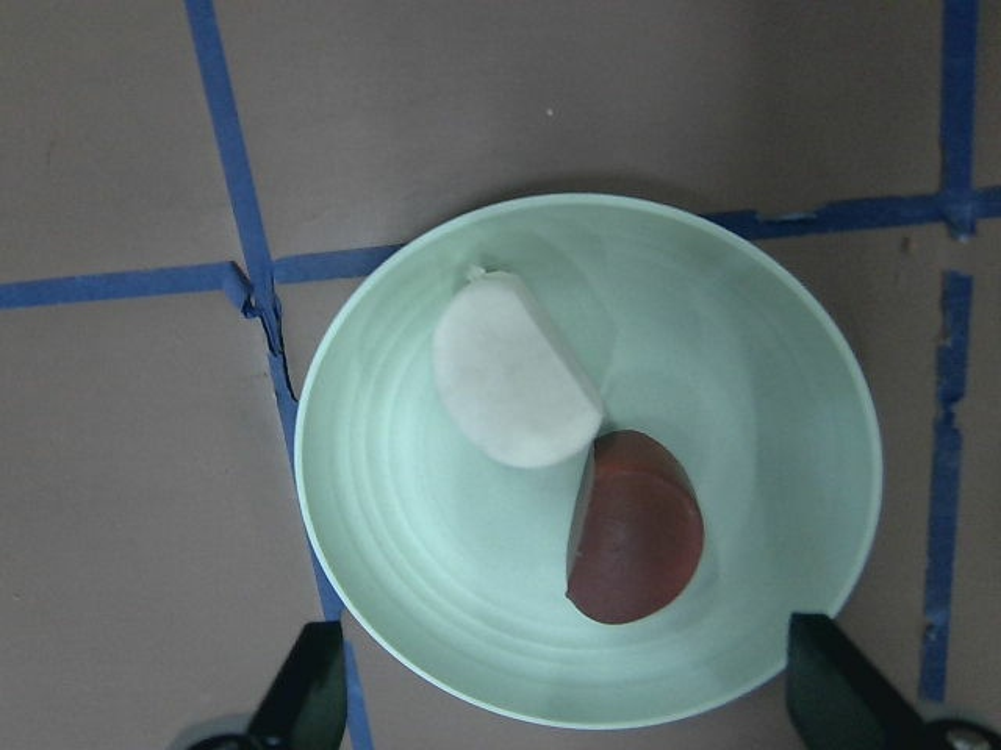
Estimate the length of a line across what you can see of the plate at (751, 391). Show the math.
Real size ≈ 19.6 cm
Opposite edges: (392, 656), (781, 267)
Size in pixels = √((781 - 392)² + (656 - 267)²) = 550 px
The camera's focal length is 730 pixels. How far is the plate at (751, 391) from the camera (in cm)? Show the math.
Depth = focal length × real size / size in pixels = 730 × 19.6 / 550 = 26.0 cm
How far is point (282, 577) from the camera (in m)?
0.304
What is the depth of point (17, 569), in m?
0.318
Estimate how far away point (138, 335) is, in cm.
27.8
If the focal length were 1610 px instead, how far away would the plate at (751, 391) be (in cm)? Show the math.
Depth = focal length × real size / size in pixels = 1610 × 19.6 / 550 = 57.4 cm
